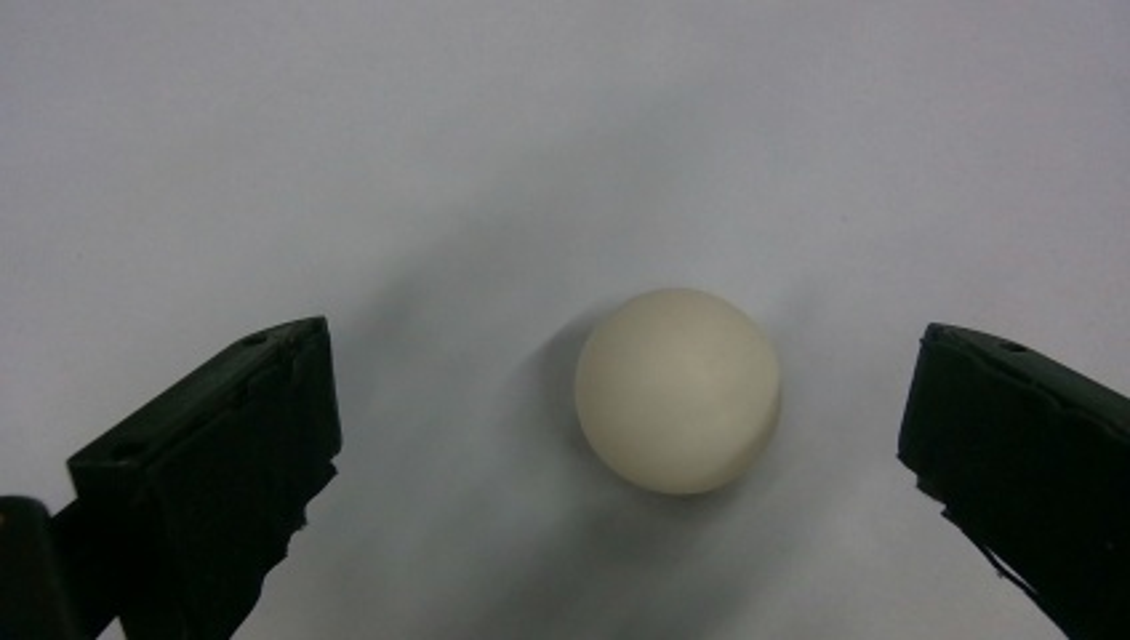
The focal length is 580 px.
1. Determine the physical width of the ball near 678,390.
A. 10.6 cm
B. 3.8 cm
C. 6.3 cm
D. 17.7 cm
B
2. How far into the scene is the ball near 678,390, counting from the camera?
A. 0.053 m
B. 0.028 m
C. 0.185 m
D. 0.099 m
D
